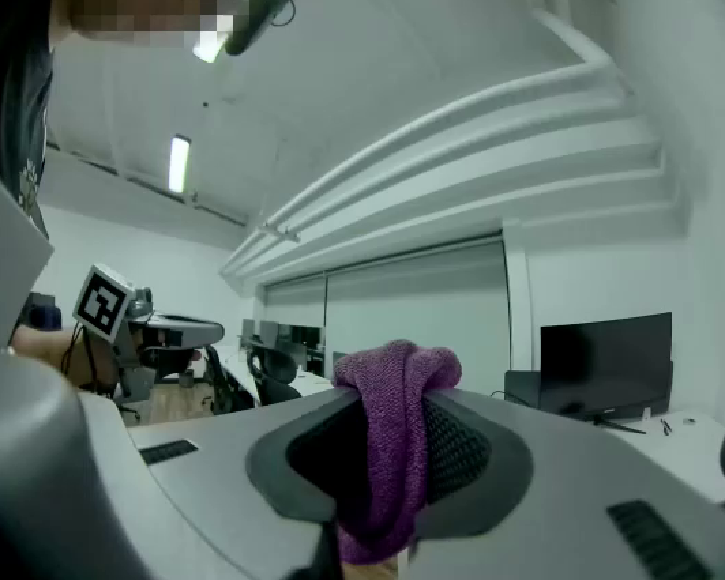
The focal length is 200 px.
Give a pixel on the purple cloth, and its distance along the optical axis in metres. (391, 395), 0.1 metres
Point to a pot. no pot in view
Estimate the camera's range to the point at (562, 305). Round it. ~0.7 metres
